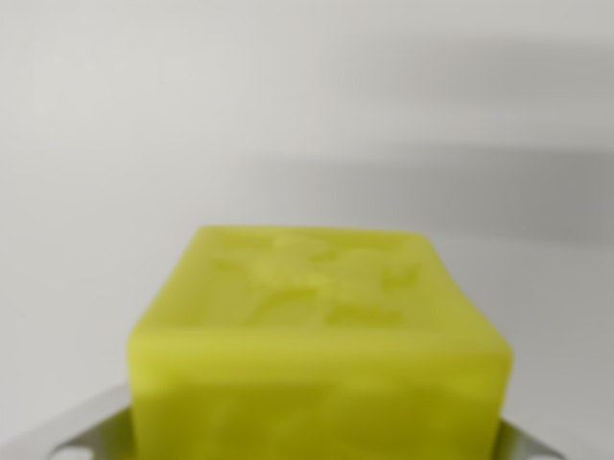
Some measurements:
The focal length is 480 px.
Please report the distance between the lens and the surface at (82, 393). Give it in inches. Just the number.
13.8

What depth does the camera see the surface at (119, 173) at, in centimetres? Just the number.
31.2

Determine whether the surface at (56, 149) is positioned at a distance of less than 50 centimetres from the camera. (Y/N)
Y

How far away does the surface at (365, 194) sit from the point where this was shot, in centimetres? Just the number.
31.3

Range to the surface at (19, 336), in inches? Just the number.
13.4

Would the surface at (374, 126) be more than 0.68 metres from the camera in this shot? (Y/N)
N

